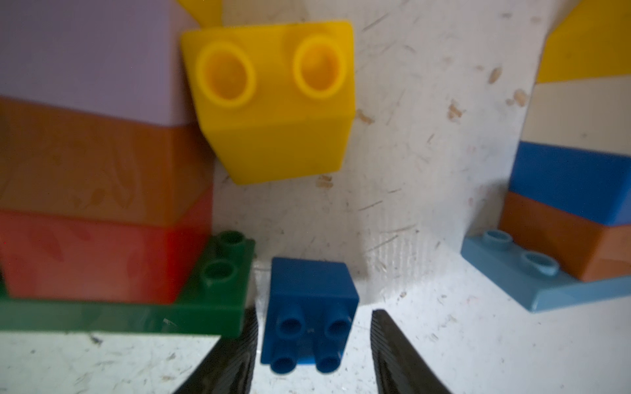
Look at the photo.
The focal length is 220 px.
Compared with the jaws, the small blue lego brick at x=524, y=271 is off to the right.
From the lens, the small blue lego brick at x=524, y=271 is about 3 inches away.
The gap between the jaw tips and the yellow brick at x=272, y=77 is about 4 inches.
